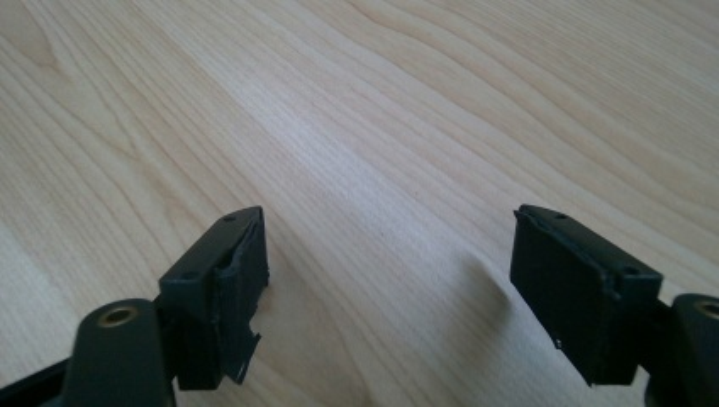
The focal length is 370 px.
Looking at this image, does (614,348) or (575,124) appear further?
(575,124)

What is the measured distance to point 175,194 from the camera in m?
0.114

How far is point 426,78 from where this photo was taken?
145 mm

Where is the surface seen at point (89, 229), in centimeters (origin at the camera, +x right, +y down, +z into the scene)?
(-7.9, 0.8, 10.7)

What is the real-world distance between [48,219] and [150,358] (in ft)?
0.282

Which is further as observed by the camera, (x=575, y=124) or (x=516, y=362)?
(x=575, y=124)

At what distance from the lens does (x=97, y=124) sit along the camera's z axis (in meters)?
0.123

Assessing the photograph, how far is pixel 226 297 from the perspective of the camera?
0.214 feet

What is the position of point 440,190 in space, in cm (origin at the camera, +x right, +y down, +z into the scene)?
(2.7, -0.4, 12.3)

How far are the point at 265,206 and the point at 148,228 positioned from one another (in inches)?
1.36

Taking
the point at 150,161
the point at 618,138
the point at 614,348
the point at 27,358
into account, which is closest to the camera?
the point at 614,348

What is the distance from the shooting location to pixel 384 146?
12.9 centimetres

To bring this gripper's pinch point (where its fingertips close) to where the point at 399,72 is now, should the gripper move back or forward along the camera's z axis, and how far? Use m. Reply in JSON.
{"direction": "forward", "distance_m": 0.032}

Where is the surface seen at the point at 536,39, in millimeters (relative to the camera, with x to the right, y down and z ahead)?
(78, -71, 160)

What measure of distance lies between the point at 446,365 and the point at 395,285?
0.025 m

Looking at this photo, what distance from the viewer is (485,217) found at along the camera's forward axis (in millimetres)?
120

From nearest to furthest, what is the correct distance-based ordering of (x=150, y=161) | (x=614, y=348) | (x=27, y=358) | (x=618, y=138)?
(x=614, y=348)
(x=27, y=358)
(x=150, y=161)
(x=618, y=138)

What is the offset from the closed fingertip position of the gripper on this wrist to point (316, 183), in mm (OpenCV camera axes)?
(-23, -13, 7)

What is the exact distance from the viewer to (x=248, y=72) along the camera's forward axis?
138 millimetres

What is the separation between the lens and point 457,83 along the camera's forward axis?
0.145 metres

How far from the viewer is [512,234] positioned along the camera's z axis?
4.64 inches

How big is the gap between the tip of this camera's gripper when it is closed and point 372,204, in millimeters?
10

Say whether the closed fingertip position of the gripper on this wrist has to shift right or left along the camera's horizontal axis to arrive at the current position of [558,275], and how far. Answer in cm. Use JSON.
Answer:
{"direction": "right", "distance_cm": 3.2}

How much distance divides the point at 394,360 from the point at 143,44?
14.4cm

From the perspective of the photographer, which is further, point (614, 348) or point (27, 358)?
point (27, 358)

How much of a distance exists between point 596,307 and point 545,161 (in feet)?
0.259

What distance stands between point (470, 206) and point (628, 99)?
0.089 metres
